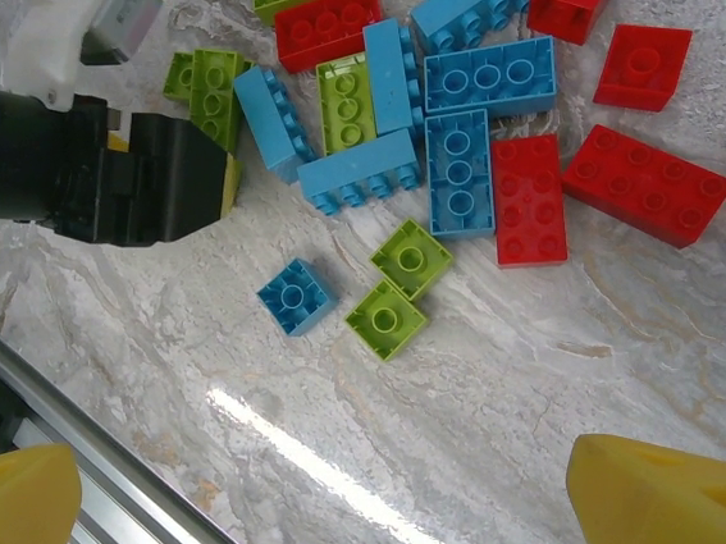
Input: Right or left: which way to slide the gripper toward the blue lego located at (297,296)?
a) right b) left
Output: b) left
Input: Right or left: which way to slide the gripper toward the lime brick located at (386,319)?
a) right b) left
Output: a) right
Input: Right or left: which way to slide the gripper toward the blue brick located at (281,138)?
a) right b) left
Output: b) left
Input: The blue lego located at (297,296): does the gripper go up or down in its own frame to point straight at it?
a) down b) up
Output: a) down
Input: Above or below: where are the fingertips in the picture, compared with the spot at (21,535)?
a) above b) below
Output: a) above
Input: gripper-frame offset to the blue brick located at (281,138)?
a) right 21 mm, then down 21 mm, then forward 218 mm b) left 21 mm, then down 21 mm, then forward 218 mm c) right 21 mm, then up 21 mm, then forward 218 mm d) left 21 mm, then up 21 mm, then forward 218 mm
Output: d) left 21 mm, then up 21 mm, then forward 218 mm
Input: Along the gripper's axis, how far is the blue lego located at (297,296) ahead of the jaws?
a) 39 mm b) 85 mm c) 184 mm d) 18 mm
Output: c) 184 mm
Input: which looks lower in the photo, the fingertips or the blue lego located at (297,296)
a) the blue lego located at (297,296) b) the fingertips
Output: b) the fingertips
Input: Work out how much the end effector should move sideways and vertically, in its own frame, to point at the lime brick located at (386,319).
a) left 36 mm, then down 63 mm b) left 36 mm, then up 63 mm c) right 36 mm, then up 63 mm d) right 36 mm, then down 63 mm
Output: d) right 36 mm, then down 63 mm
